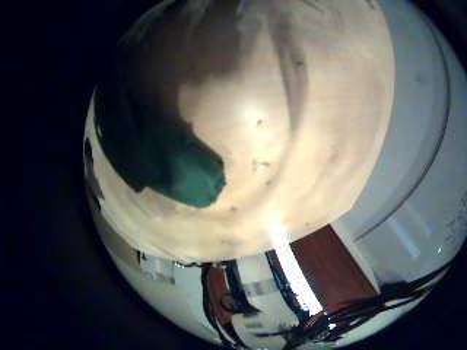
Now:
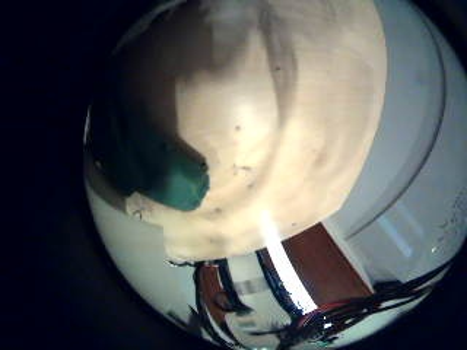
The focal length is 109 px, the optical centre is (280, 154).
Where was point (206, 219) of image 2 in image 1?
[221, 217]
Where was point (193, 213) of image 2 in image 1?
[208, 210]
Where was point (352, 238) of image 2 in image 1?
[361, 239]
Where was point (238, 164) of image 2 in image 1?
[257, 159]
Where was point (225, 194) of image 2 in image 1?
[240, 192]
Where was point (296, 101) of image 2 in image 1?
[311, 99]
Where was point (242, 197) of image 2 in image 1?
[257, 195]
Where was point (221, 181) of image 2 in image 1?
[237, 178]
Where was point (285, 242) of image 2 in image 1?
[295, 243]
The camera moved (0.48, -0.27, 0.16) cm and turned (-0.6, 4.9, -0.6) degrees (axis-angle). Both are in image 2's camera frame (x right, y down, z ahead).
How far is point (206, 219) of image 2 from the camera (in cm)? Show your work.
Same point in image 1: (221, 217)
Lens distortion: too large to triangulate
Depth by eye: about 9.3 cm
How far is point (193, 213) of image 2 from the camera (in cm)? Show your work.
Same point in image 1: (208, 210)
Lens distortion: too large to triangulate
Depth by eye: about 8.2 cm
